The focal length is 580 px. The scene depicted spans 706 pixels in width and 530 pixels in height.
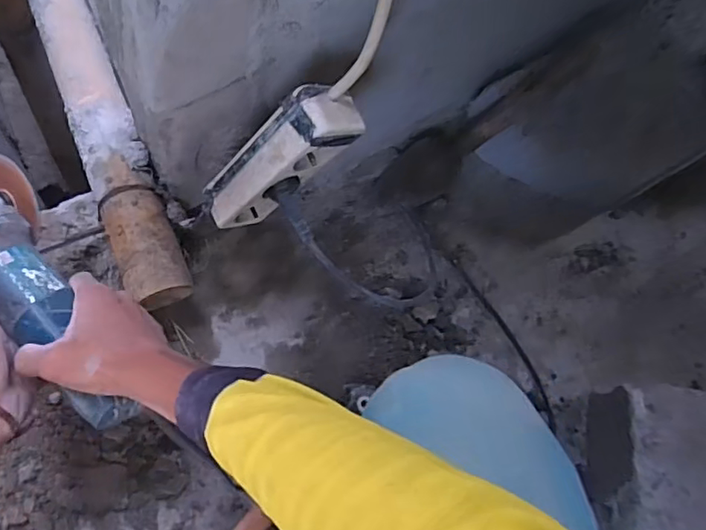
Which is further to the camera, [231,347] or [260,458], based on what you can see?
[231,347]

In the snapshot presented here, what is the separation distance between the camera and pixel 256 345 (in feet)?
2.368

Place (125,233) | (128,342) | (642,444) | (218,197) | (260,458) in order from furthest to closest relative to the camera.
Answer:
1. (642,444)
2. (125,233)
3. (218,197)
4. (128,342)
5. (260,458)

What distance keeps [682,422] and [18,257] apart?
2.215ft

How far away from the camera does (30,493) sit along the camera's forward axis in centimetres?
59.8

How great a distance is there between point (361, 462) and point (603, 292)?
61.2 centimetres

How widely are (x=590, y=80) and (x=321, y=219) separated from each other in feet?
1.267

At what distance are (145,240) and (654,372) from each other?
0.624 m

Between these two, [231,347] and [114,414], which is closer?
[114,414]

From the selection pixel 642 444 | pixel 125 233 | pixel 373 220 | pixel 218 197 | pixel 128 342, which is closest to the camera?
pixel 128 342

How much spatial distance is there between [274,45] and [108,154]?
0.794ft

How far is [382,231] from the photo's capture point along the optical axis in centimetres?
79.7

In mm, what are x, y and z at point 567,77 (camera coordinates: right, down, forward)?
(268, -245, 820)

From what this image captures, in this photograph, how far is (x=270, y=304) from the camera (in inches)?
29.15

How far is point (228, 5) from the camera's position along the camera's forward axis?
446 millimetres

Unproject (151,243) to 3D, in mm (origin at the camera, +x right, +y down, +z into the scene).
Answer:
(-219, -23, 599)

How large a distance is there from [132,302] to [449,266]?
461mm

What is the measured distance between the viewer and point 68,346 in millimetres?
399

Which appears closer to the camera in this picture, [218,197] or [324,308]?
[218,197]

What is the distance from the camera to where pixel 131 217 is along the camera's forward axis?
60.0 centimetres

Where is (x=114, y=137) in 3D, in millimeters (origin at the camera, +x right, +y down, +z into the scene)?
(-279, -149, 634)

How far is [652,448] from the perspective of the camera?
67.4cm

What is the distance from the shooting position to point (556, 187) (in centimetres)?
86.1
